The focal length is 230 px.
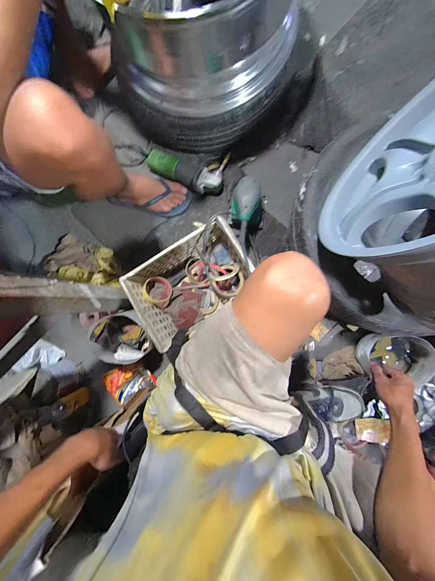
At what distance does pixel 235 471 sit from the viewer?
26.5 cm

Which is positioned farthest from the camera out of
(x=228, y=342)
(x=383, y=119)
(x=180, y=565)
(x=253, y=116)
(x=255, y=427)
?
(x=253, y=116)

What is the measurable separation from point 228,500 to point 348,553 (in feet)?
0.43

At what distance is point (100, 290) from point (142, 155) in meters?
0.48

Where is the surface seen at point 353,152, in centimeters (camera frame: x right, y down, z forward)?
(33.0, -33.5, 56.5)

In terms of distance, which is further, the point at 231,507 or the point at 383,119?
the point at 383,119

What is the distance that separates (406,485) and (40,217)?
46.59 inches

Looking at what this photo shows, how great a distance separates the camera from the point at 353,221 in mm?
460

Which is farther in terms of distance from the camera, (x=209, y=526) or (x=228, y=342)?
(x=228, y=342)

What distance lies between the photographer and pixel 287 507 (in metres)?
0.25

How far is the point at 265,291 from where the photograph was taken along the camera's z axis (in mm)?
277

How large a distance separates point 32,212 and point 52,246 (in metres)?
0.15

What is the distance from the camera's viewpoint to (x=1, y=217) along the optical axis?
2.752 ft

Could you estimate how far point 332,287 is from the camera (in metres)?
0.56

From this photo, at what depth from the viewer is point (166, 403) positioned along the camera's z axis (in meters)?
0.38

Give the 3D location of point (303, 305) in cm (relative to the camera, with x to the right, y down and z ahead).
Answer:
(10.3, 1.8, 27.6)

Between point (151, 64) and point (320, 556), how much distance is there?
0.89 metres

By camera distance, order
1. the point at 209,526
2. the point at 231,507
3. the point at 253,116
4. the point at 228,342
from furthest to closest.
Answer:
1. the point at 253,116
2. the point at 228,342
3. the point at 231,507
4. the point at 209,526

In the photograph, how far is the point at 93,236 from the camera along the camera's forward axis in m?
0.81

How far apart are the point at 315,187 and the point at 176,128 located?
1.332ft

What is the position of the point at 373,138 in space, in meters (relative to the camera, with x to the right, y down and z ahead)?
(0.368, -0.358, 0.547)

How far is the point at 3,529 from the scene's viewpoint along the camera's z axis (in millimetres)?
247

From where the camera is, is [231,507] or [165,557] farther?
[231,507]
